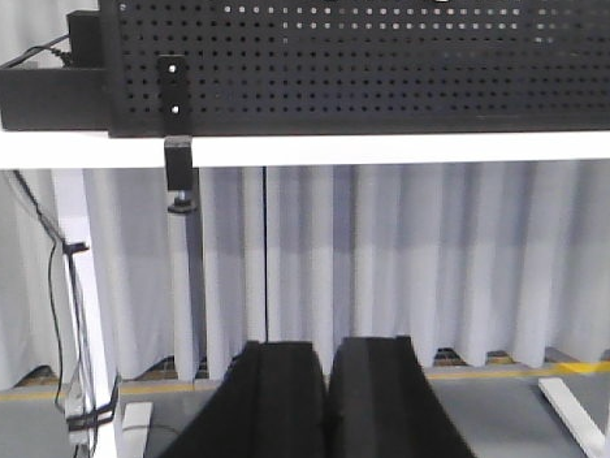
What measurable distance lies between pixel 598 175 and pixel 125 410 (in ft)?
4.241

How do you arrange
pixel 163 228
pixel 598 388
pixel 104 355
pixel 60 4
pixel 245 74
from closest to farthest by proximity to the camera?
pixel 245 74 → pixel 104 355 → pixel 60 4 → pixel 163 228 → pixel 598 388

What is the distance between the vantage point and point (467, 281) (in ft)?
5.445

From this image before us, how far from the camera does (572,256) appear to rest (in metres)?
1.694

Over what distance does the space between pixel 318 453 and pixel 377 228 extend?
148.0 cm

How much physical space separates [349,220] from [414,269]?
0.218 m

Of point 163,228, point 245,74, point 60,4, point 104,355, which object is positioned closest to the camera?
point 245,74

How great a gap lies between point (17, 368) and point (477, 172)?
1.241m

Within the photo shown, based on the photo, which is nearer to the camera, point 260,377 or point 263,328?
point 260,377

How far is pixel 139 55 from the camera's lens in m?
0.714

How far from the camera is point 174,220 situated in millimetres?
1490

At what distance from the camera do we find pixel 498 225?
160.9 centimetres

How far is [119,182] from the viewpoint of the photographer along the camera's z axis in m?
1.477

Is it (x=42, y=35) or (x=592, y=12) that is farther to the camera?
(x=42, y=35)

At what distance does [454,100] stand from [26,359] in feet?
4.443

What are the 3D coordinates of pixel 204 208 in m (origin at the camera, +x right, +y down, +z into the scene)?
(-0.229, -0.047, 1.476)

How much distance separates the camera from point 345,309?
166.1 cm

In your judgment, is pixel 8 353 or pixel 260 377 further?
pixel 8 353

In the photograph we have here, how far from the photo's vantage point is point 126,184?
4.873ft

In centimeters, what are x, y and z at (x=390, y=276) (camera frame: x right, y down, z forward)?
(22.0, 12.2, 163.3)

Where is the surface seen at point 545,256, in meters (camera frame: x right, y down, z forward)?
(0.616, 0.072, 1.626)

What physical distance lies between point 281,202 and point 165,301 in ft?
1.339

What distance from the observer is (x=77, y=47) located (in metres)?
0.804
